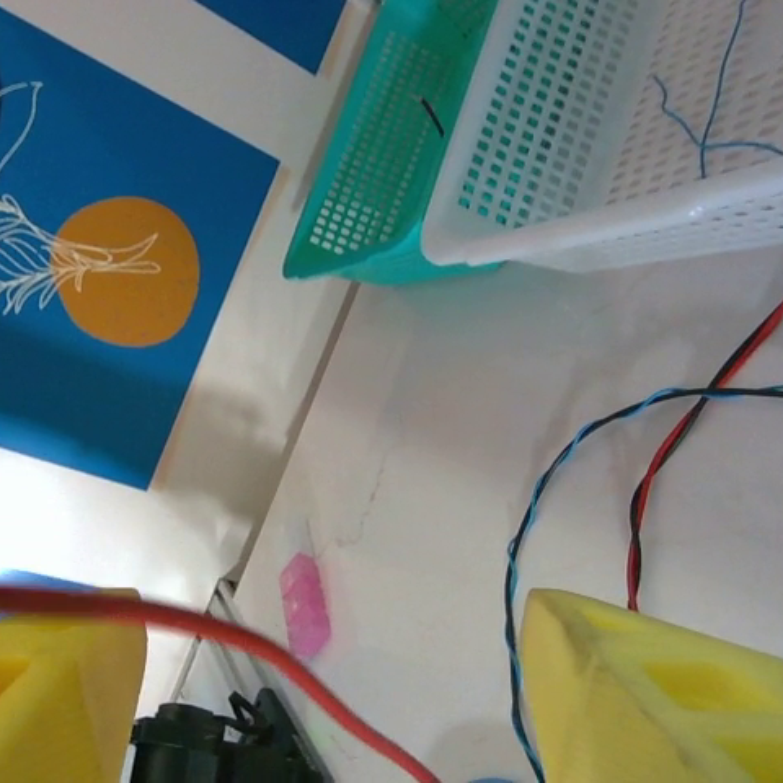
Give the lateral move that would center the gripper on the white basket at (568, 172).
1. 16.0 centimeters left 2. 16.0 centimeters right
2
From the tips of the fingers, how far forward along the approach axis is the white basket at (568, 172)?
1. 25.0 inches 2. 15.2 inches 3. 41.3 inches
2
